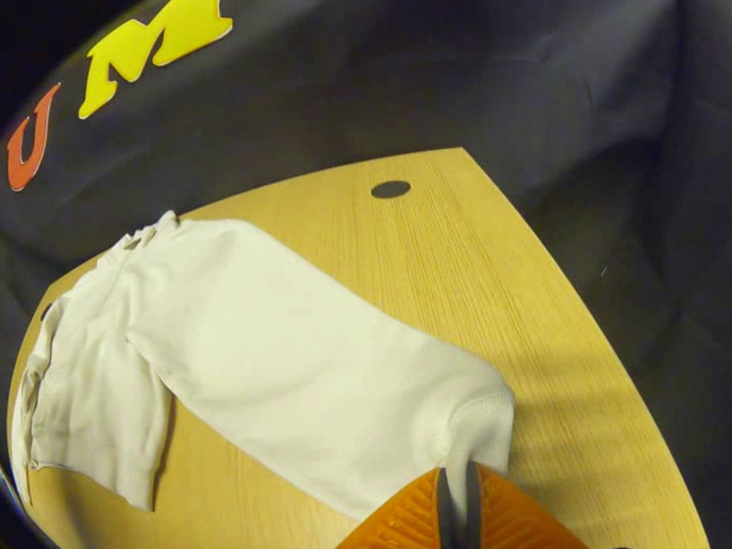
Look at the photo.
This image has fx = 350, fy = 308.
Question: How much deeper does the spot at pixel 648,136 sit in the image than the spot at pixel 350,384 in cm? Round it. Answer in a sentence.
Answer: The distance from the camera to the spot at pixel 648,136 minus the distance to the spot at pixel 350,384 comes out to 15 centimetres.

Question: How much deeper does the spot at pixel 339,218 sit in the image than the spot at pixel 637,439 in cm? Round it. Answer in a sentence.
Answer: The distance from the camera to the spot at pixel 339,218 minus the distance to the spot at pixel 637,439 comes out to 28 centimetres.

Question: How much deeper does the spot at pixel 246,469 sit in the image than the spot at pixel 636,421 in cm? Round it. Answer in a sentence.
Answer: The distance from the camera to the spot at pixel 246,469 minus the distance to the spot at pixel 636,421 comes out to 5 centimetres.

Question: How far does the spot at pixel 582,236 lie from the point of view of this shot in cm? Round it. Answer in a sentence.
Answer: From where the picture was taken, the spot at pixel 582,236 is about 56 centimetres away.

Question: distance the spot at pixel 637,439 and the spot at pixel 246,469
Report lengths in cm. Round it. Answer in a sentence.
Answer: distance from the spot at pixel 637,439 to the spot at pixel 246,469 is roughly 28 centimetres

